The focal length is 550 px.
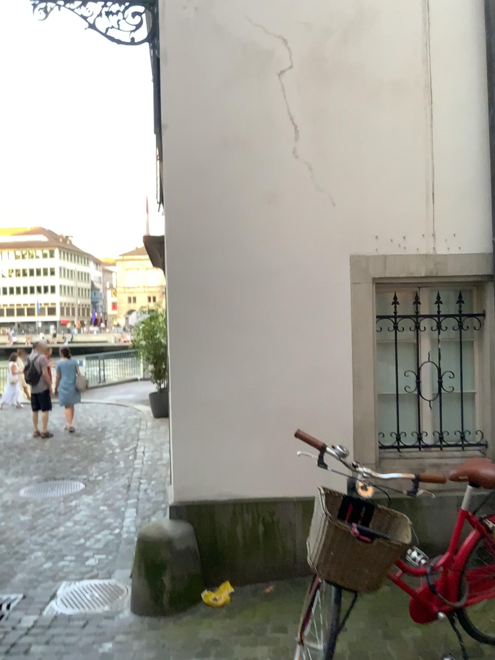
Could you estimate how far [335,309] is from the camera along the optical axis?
3.65 m

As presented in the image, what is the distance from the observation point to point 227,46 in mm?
3605

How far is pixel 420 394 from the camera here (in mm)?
3902

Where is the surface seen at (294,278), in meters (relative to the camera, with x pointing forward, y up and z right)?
(3.62, 0.29, 0.31)

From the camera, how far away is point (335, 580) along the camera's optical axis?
2051 millimetres

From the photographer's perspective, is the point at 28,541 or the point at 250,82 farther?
the point at 28,541

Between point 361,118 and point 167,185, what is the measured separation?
1.35 metres

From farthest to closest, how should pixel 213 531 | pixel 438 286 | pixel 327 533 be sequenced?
pixel 438 286 → pixel 213 531 → pixel 327 533

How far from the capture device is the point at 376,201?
364cm

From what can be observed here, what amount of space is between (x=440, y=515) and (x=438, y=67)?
291 cm

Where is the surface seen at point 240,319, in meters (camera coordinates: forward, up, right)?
(3.62, 0.02, -0.04)

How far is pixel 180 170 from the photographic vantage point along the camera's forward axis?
359cm

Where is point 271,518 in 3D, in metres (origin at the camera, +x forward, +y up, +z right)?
(3.61, -1.28, 0.16)

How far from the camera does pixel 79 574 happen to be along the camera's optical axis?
3.92 metres

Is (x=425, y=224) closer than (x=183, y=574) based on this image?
No

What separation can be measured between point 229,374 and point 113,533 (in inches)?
78.1

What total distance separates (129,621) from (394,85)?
370 centimetres

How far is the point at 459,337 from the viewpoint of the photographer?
3914mm

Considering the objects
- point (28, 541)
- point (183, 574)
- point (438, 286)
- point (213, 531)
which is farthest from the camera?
point (28, 541)

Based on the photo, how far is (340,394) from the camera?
12.0 ft

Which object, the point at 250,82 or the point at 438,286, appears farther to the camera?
the point at 438,286

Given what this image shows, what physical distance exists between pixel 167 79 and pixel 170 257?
1.17 meters

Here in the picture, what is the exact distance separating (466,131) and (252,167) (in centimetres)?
144
